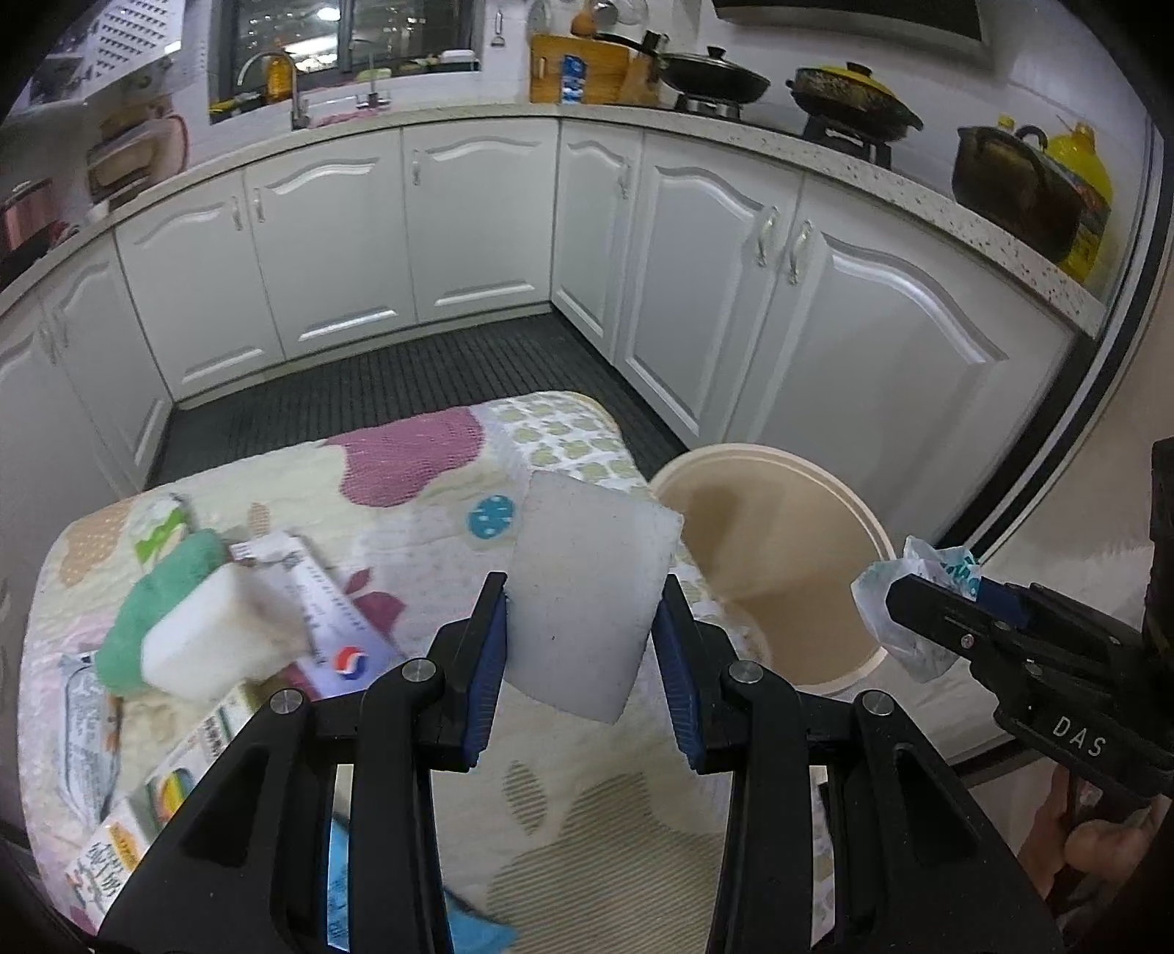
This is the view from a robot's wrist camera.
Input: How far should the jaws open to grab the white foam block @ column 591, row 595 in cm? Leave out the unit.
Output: 3.9
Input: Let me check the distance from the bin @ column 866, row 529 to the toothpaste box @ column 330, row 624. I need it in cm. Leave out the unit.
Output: 46.5
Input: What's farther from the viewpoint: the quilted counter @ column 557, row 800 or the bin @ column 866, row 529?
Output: bin
